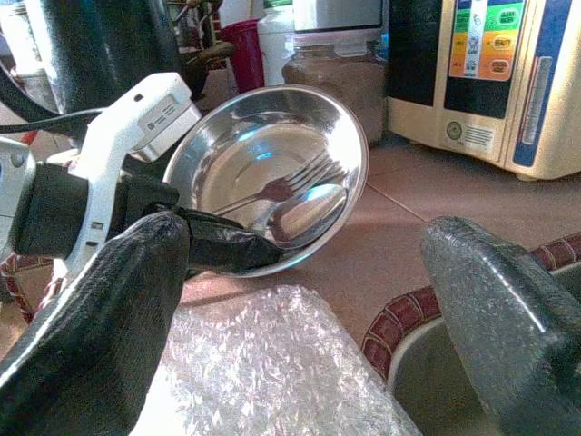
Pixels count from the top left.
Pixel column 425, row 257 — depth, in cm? 9.7 cm
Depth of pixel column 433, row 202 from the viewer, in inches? 13.0 in
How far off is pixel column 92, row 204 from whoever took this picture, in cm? 16.7 cm
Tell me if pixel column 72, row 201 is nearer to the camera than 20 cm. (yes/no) yes
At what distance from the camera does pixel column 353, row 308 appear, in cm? 21.8 cm
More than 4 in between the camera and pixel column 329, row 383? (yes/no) yes
